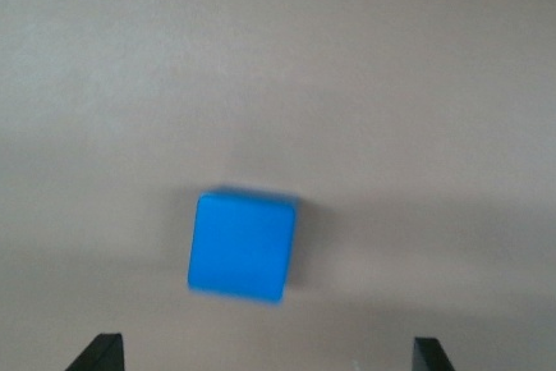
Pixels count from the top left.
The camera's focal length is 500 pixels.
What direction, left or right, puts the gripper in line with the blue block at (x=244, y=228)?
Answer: left
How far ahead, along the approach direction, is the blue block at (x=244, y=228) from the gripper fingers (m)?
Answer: 0.091 meters
